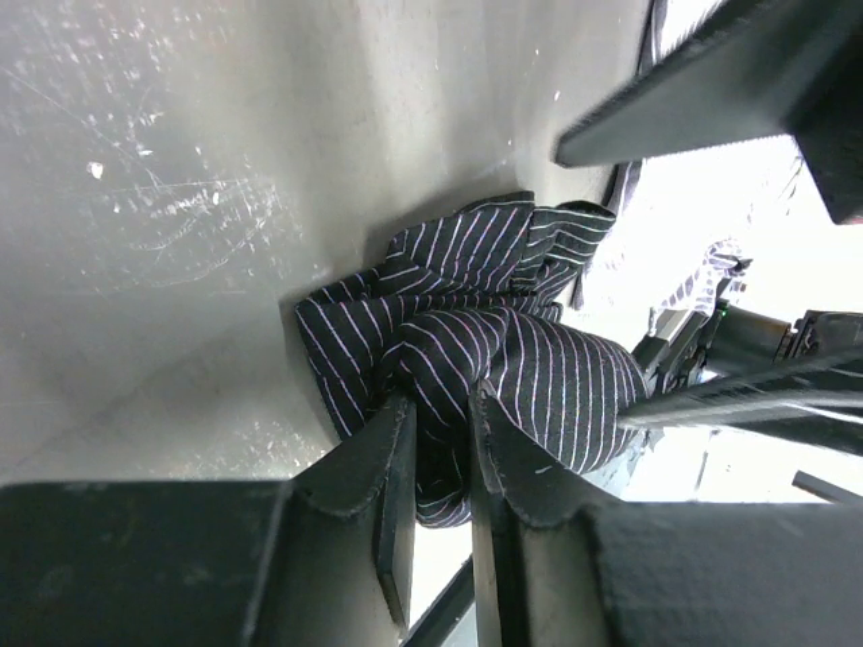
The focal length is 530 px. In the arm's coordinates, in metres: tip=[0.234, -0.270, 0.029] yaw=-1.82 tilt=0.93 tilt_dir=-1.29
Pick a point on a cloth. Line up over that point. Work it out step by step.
Cloth: at (456, 310)
Going straight down, the gripper lands at: (390, 367)
Offset right in the image ~ 0.006 m
Offset up in the image ~ 0.023 m
Image right, in the arm's axes = (cos(yaw), sin(yaw)) = (cos(-1.82), sin(-1.82)) = (-0.247, -0.969)
Image up, in the arm's axes = (-sin(yaw), cos(yaw)) = (0.969, -0.247)
Move = offset right * image right + offset up * image up = 0.006 * (-0.247, -0.969) + 0.023 * (0.969, -0.247) = (0.021, -0.011) m
New position = tip + move = (0.234, -0.270) + (0.021, -0.011) = (0.255, -0.281) m
Length of the move = sqrt(0.021**2 + (-0.011)**2) = 0.024 m
Lined up before moving (within 0.02 m)? 0.024 >= 0.02, so no
